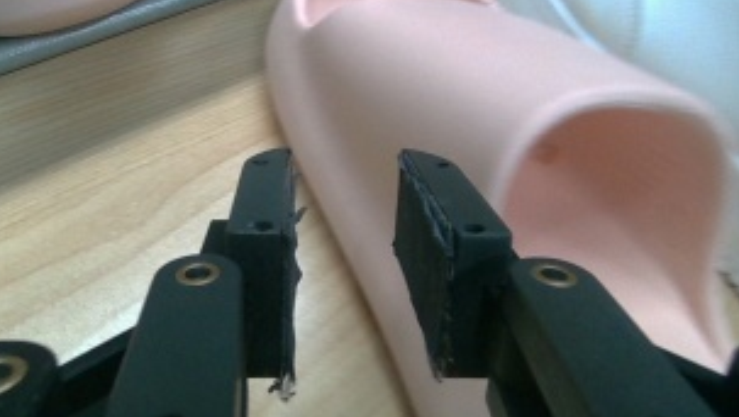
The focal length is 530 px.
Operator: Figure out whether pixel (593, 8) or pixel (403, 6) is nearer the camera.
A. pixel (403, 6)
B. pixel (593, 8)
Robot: A.
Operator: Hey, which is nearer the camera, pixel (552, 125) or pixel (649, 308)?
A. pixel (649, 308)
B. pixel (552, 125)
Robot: B.
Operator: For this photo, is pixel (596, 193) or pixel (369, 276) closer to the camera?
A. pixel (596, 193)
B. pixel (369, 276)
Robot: B.
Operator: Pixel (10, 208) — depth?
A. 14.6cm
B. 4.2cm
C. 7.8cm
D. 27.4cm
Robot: A.
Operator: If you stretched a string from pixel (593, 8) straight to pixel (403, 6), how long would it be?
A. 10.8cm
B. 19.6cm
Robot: A.
